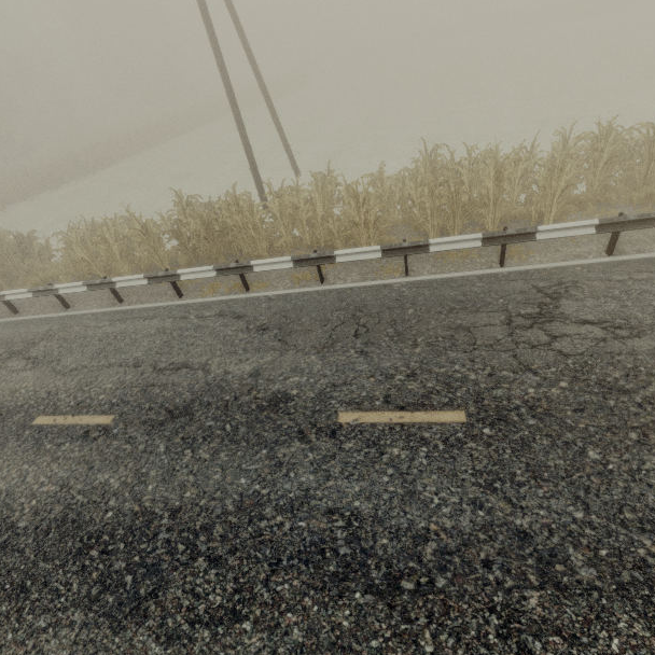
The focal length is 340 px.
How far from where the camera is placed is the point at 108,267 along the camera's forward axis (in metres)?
10.7

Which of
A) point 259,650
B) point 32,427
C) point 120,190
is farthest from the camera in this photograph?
point 120,190

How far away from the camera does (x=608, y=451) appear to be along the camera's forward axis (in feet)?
13.3

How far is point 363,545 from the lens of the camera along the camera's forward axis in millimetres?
3858

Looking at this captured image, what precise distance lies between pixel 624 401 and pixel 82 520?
739 cm

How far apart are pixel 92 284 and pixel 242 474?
757 centimetres

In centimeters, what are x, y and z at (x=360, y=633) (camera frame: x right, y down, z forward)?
(31, 293, 334)

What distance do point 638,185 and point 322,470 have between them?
9949 millimetres

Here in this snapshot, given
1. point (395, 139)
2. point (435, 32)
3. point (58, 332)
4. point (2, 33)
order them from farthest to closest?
point (435, 32) → point (2, 33) → point (395, 139) → point (58, 332)

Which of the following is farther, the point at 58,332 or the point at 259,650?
the point at 58,332

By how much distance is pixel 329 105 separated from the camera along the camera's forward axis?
32.4 m

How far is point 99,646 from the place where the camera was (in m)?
3.70

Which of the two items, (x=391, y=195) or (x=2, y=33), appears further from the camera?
(x=2, y=33)

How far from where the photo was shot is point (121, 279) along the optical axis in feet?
29.2

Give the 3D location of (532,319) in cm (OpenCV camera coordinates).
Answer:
(347, -14, 586)

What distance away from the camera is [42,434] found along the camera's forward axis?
20.2ft

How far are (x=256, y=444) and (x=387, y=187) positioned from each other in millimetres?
8493

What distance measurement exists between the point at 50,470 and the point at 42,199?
3001 cm

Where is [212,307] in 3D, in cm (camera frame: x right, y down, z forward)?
(-280, -49, 837)

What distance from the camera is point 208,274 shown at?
27.7ft

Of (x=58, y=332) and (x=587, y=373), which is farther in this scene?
(x=58, y=332)
